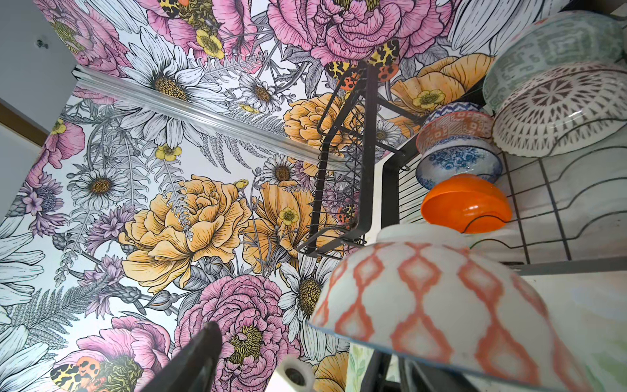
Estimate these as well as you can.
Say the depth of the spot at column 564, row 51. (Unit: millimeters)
Roughly 283 mm.
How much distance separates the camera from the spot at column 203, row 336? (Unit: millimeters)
Roughly 79 mm.
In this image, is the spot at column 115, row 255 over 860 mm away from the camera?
No.
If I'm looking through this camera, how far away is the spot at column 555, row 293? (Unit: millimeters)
Roughly 265 mm.
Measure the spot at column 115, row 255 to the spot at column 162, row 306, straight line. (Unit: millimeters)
Roughly 177 mm.
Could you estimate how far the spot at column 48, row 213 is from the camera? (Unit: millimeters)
Roughly 560 mm.
